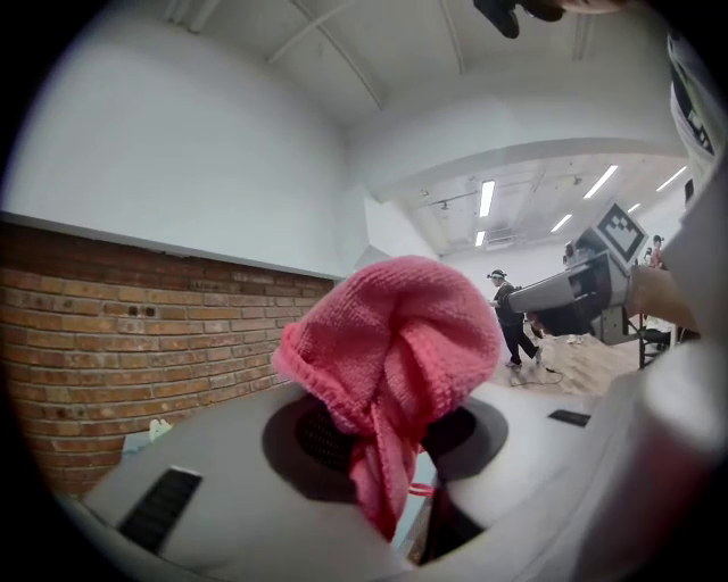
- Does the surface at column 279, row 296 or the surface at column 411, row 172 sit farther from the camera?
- the surface at column 411, row 172
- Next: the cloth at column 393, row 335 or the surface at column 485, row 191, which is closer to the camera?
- the cloth at column 393, row 335
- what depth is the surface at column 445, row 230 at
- approx. 13.6 feet
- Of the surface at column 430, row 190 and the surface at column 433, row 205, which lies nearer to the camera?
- the surface at column 430, row 190
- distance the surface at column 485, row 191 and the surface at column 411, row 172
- approx. 6.8 feet
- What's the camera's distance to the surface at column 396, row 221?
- approx. 8.0 feet
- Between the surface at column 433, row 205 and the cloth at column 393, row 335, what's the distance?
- approx. 11.7 feet
